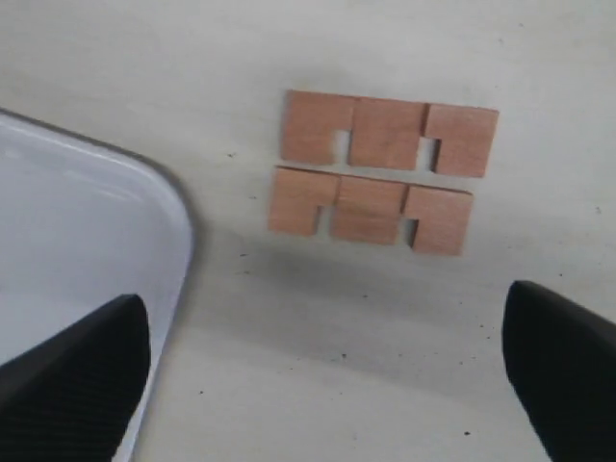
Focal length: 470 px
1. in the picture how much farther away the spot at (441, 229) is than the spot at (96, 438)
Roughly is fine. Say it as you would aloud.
eighty-eight millimetres
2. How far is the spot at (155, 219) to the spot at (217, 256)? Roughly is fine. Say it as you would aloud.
twenty-seven millimetres
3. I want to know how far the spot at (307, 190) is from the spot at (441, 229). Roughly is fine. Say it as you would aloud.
fifty-four millimetres
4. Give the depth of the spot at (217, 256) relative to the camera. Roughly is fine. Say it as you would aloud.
one hundred eighty-eight millimetres
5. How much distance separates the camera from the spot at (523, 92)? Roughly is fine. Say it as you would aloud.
one hundred seventy-four millimetres
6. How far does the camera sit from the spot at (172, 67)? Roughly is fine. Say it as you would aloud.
one hundred seventy-two millimetres
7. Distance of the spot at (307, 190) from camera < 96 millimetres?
no
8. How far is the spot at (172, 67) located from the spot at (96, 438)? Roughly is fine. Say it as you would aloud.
one hundred twenty-four millimetres
